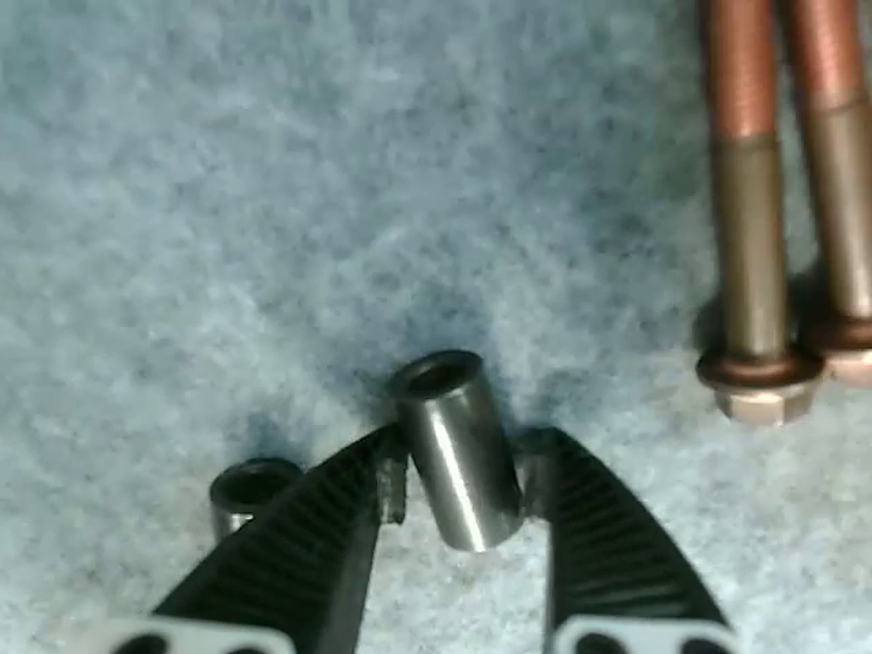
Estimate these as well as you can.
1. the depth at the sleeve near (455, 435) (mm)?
Depth: 102 mm.
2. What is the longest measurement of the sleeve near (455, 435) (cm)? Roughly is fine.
4 cm or so.
